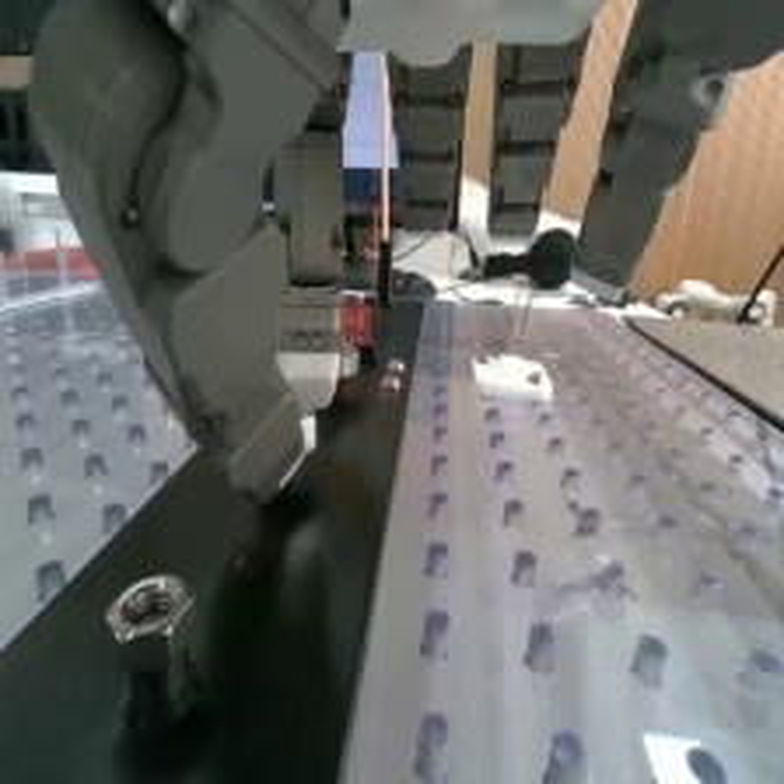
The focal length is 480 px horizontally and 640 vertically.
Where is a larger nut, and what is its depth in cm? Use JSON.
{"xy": [152, 621], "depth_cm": 8.4}
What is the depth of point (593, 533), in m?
0.148
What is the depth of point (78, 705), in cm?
8.5
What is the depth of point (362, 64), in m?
1.073
